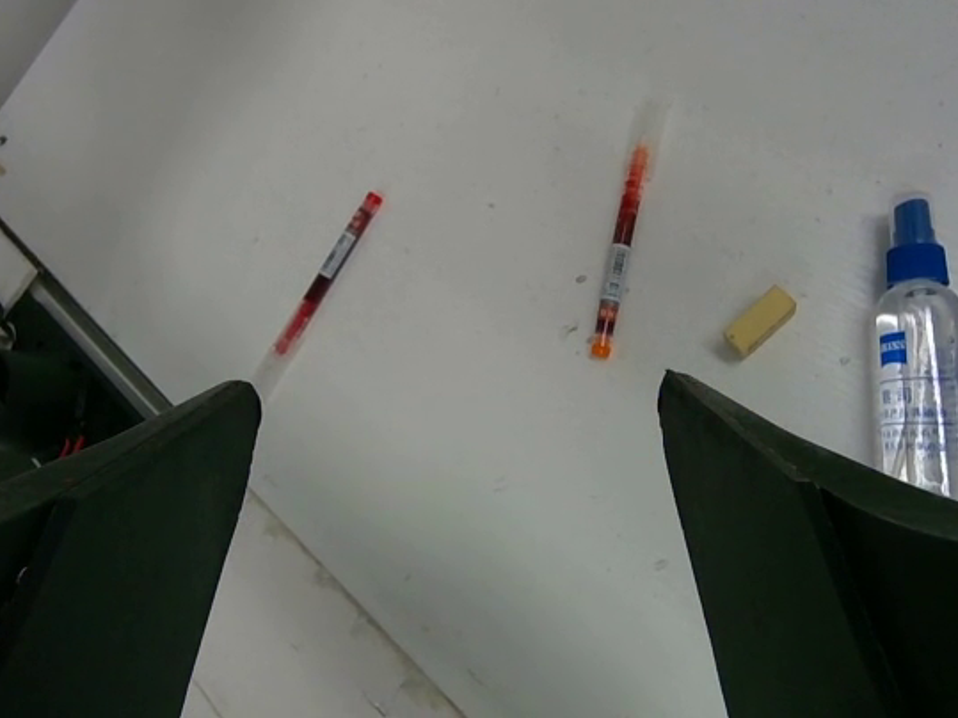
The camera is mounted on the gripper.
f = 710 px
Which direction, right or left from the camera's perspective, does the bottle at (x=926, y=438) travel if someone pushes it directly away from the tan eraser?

Right

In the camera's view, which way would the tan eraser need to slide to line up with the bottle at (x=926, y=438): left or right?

Right

